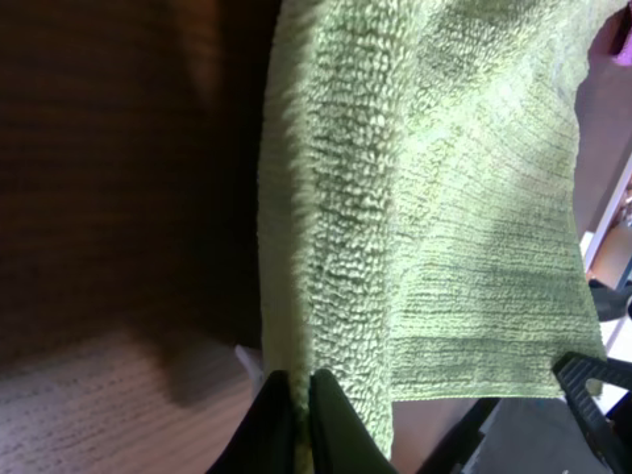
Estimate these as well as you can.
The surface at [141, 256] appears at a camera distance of 8.4 centimeters.
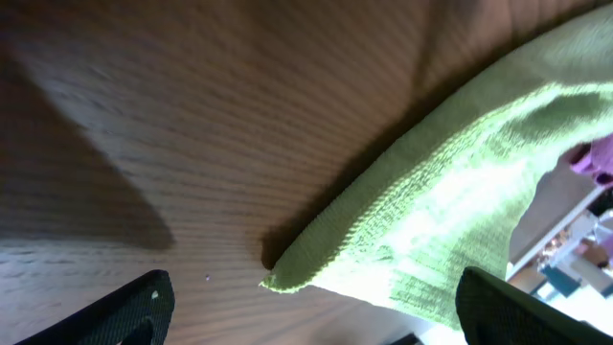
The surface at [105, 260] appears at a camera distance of 9.3 centimeters.
